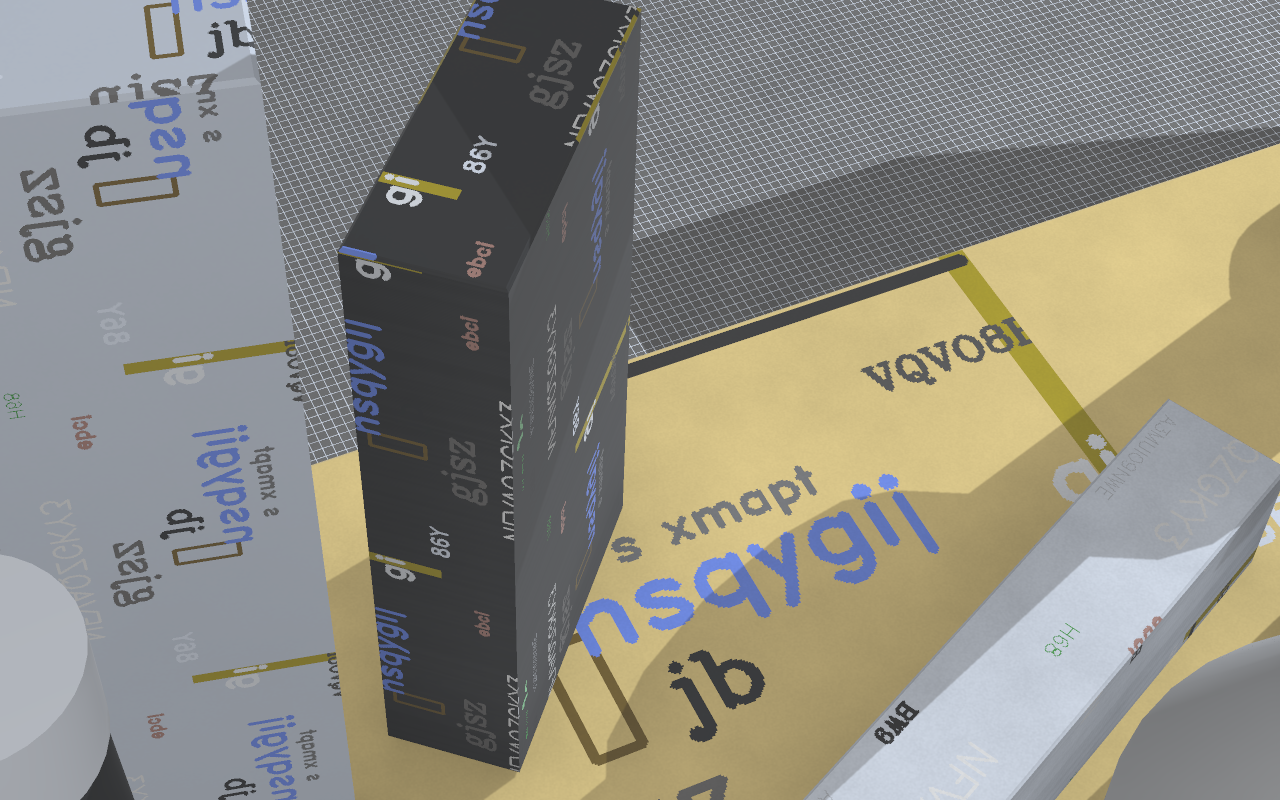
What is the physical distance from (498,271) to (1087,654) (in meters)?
0.202

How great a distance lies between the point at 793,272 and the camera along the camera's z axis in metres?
1.910

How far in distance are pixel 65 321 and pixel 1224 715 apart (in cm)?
18.7

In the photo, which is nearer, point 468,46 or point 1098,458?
point 468,46

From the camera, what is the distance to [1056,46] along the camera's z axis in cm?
210.5

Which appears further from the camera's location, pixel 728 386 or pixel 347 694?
pixel 728 386

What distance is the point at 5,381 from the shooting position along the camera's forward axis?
1.208ft

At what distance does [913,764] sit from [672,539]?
121 mm

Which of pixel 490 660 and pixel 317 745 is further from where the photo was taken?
pixel 490 660

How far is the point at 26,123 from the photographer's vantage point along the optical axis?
329 millimetres

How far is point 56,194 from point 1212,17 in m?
1.932

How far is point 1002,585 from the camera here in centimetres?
58.2

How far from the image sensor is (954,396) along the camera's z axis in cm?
68.0

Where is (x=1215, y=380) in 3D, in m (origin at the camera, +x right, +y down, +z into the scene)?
(0.174, -0.006, 0.687)

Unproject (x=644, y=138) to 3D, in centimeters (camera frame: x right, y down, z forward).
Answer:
(0.4, -23.1, 201.0)

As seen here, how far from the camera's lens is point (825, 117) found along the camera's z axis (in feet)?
6.673

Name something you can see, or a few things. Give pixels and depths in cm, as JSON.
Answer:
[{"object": "box", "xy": [495, 364], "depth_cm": 46.9}]

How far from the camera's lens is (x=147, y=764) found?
462 millimetres
